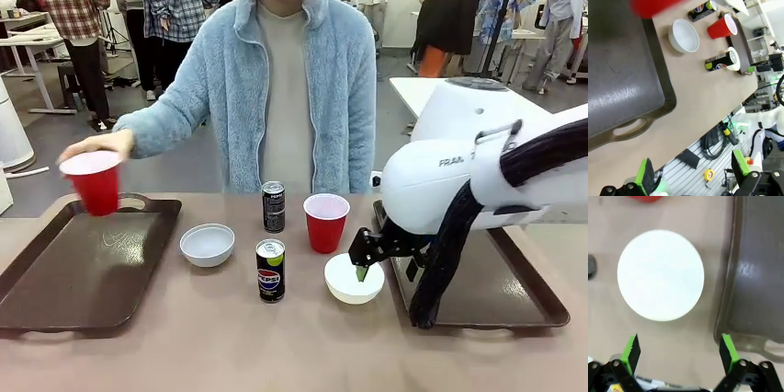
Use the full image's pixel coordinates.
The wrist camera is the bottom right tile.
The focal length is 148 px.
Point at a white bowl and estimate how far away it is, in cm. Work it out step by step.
Pixel: (660, 275)
Edge pixels: (660, 230), (660, 321)
Span in pixels = 321 - 230 = 91 px
Actual span ≈ 11.4 cm
Distance = focal length × actual span / span in pixels = 148 × 11.4 / 91 = 18.5 cm
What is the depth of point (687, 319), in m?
0.24
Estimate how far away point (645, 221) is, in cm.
21.1
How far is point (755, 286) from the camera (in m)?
0.20
